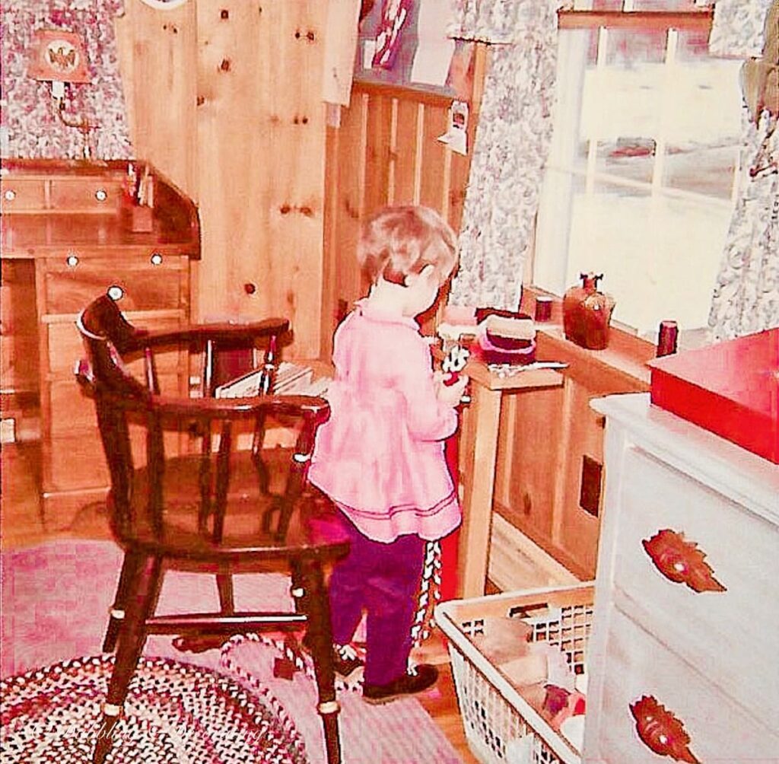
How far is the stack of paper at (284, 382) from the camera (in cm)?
397.1
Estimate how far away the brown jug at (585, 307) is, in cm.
274.0
